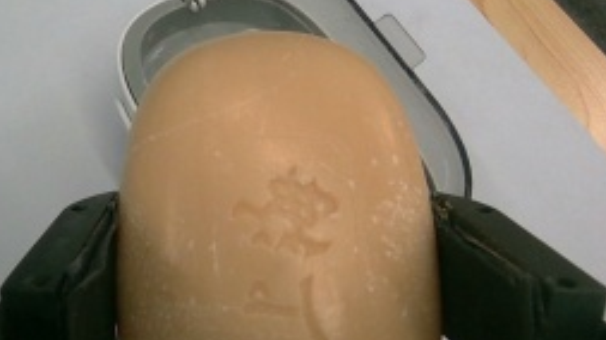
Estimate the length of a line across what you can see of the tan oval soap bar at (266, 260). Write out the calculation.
True size ≈ 5.2 cm
Endpoints: (120, 260), (434, 260)
Size in pixels = 434 - 120 = 314 px
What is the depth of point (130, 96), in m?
0.163
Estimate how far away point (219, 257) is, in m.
0.077
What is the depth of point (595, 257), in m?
0.221
